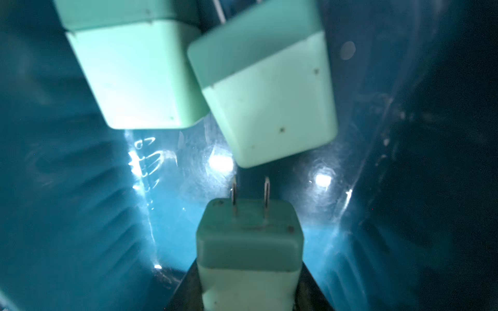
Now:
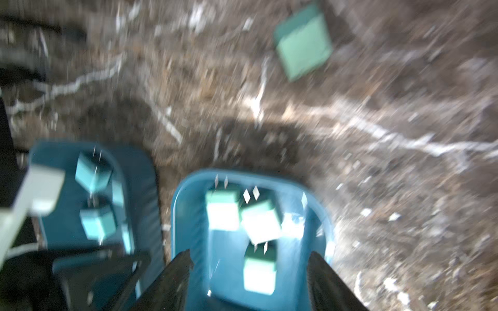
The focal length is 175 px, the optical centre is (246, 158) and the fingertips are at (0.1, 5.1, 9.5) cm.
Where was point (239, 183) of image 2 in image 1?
out of view
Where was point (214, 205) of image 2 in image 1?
[94, 38]
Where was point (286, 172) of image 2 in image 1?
out of view
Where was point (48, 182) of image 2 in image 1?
out of view
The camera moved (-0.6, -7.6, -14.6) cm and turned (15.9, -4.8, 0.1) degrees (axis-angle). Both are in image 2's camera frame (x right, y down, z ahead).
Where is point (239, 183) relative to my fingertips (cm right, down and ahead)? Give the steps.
Match in image 1: out of view, so can't triangulate
Estimated depth ≈ 22.8 cm
Right of the camera ≈ -1.0 cm
Down from the camera ≈ 3.1 cm
From the fingertips = (right, down, depth) - fingertips = (-1.0, 3.1, 22.8) - (0.1, 5.1, 9.5) = (-1.1, -2.0, 13.3) cm
Is that point where the fingertips would close? no
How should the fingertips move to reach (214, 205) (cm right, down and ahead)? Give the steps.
Match in image 1: (94, 38)
Lens distortion: small
With the camera's turn undone = (94, 38) rotated by (-15.9, 4.8, -0.1) degrees = (134, 104)
Shift in y = 104 - 205 = -101 px
Pixels from centre = 104 - 158 = -54 px
Depth = (focal length · move down - pixels from centre · move ahead) / shift = (175 · (-7.6) - (-54) · (-14.6)) / (-101) = (-1330 - 788.4) / (-101) = -2118.4 / (-101) = 21.0 cm
Right of the camera ≈ -3.8 cm
Down from the camera ≈ 5.3 cm
From the fingertips = (right, down, depth) - fingertips = (-3.8, 5.3, 21.0) - (0.1, 5.1, 9.5) = (-3.9, 0.2, 11.5) cm
Is that point where the fingertips would close? no
